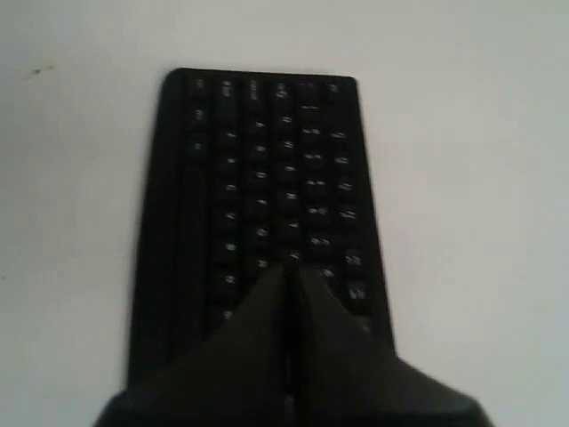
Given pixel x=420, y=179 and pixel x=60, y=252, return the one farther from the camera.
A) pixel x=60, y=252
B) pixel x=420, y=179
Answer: B
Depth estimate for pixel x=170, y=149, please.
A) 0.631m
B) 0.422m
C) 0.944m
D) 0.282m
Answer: D
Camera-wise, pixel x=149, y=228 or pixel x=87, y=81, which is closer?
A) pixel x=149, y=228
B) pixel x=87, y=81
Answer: A
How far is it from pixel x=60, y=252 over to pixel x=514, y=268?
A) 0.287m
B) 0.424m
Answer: A
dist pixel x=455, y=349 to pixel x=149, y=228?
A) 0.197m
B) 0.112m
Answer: A
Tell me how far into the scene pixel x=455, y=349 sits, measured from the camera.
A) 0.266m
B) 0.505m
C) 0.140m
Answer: A
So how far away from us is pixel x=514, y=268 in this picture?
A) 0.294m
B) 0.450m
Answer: A
